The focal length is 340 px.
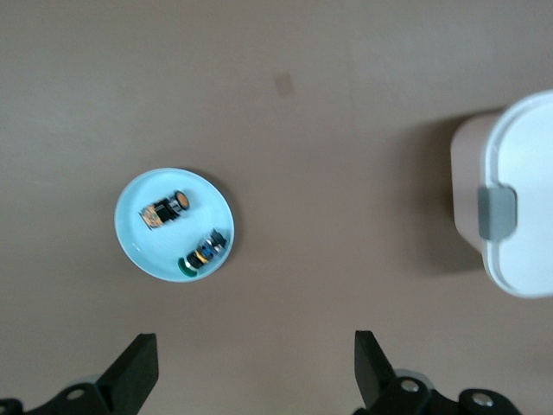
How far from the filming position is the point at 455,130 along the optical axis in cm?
49.8

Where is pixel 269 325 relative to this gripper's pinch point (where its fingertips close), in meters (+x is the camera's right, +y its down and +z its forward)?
(-0.007, 0.139, 0.426)

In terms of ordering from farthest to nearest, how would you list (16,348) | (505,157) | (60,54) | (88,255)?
(16,348), (88,255), (60,54), (505,157)

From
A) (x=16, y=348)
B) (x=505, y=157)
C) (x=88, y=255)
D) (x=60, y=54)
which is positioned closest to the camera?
(x=505, y=157)

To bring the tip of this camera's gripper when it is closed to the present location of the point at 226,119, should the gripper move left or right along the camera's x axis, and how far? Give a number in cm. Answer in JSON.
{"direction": "left", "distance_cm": 6.7}

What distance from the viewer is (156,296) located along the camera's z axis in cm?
57.8

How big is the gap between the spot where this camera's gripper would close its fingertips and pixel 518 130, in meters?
0.354

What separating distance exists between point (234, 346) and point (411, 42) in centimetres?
56.6

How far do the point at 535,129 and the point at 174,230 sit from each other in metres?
0.494

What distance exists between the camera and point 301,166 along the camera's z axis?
51.4 centimetres

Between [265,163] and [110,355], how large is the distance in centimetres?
45.7

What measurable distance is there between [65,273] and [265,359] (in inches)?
15.00

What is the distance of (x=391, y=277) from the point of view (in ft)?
1.847

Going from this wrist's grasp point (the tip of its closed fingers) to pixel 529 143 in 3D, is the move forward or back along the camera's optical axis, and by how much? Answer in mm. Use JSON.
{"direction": "forward", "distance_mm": 190}

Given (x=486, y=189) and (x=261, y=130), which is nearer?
(x=486, y=189)

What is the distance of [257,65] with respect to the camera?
47.6 cm

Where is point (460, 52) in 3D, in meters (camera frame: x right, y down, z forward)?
(0.256, -0.225, 0.469)

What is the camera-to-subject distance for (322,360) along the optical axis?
609 millimetres

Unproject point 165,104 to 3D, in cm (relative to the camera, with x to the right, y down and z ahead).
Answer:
(-16.8, -15.8, 49.2)

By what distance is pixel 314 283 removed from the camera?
0.567m

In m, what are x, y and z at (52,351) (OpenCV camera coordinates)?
(-0.417, 0.258, 0.610)

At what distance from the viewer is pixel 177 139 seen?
19.91 inches

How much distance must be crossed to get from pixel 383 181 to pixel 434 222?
0.111 metres

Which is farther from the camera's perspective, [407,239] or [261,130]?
[407,239]

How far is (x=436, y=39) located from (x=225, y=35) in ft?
0.973

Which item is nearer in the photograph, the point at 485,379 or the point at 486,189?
the point at 486,189

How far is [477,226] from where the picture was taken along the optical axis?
1.316 feet
